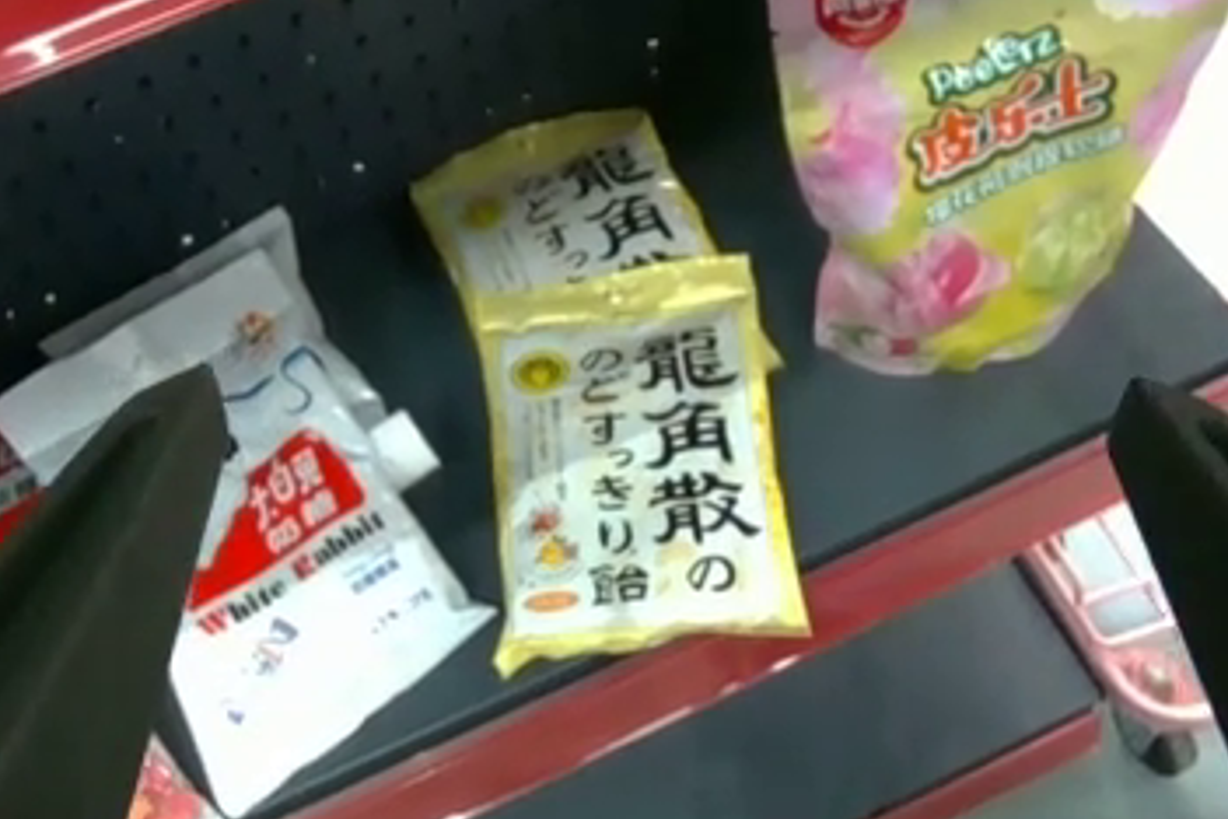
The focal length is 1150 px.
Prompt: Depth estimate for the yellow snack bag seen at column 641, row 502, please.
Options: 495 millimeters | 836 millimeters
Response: 495 millimeters

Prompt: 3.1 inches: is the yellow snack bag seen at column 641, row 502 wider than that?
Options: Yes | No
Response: Yes

